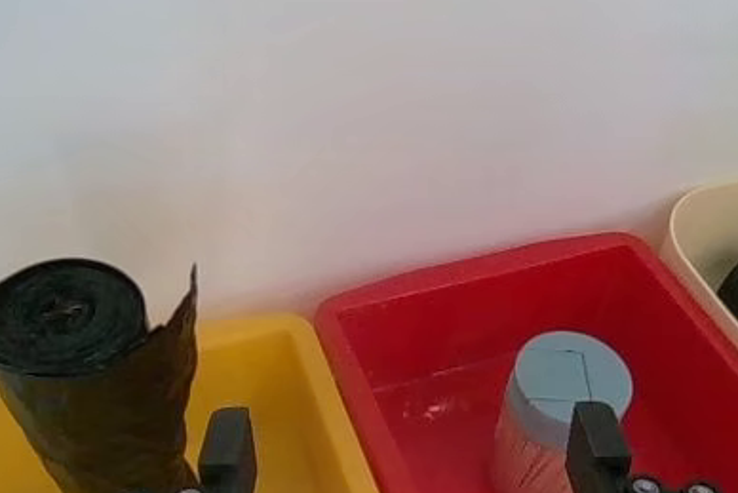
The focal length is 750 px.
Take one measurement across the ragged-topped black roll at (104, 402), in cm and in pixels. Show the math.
Actual span ≈ 5.8 cm
Endpoints: (30, 447), (197, 347)
Span in pixels = √((197 - 30)² + (447 - 347)²) = 195 px
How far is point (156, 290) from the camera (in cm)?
32.5
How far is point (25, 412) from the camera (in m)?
0.21
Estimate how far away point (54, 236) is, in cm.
28.7
